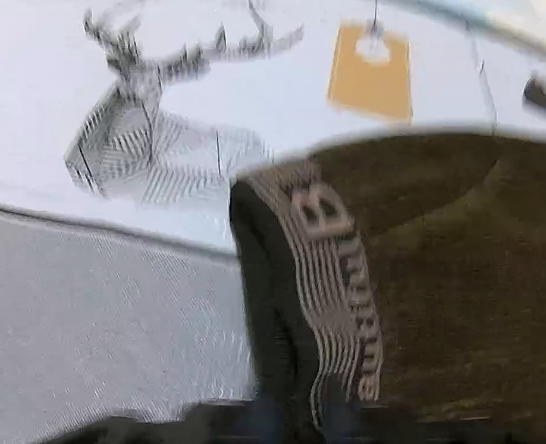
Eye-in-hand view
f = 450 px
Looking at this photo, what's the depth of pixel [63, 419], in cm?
Roughly 16.0cm from the viewpoint.
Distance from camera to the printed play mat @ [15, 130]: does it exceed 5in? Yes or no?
yes
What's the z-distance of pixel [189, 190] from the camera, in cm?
Roughly 23.5cm from the viewpoint.
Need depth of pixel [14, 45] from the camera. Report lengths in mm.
The camera is 315mm from pixel [14, 45].
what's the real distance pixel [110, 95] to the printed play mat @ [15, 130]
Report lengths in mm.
Close to 68mm.
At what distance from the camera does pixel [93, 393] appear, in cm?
Depth: 16.9cm.
